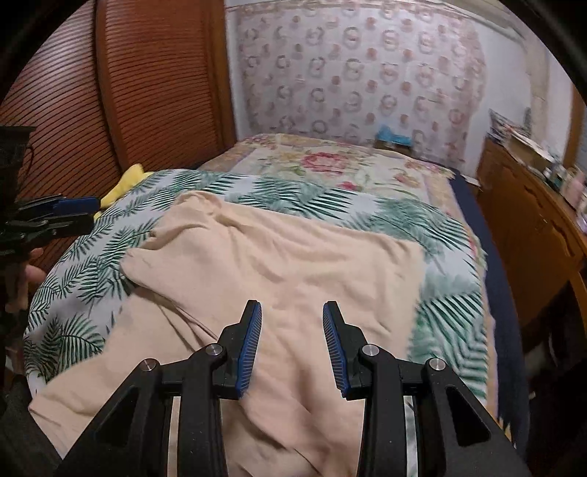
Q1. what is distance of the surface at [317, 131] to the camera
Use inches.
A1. 74.1

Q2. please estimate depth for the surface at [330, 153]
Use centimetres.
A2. 120.8

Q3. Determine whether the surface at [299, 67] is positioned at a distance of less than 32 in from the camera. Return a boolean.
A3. False

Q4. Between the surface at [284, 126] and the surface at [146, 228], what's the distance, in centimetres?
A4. 201.5

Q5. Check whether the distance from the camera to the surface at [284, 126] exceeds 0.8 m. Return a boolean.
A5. True

